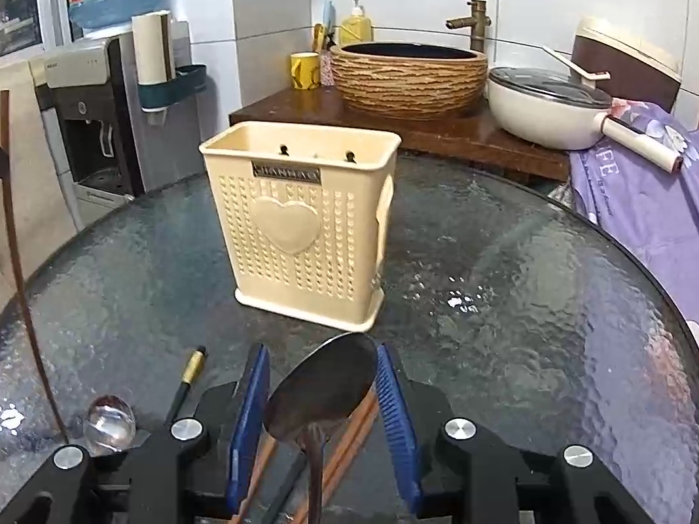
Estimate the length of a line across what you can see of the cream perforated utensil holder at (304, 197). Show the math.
Real size ≈ 16.8 cm
Edges: (281, 313), (302, 125)
Apparent size = √((302 − 281)² + (313 − 125)²) = 189 px
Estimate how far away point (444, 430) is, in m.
0.072
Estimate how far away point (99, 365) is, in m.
0.315
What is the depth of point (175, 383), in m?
0.302
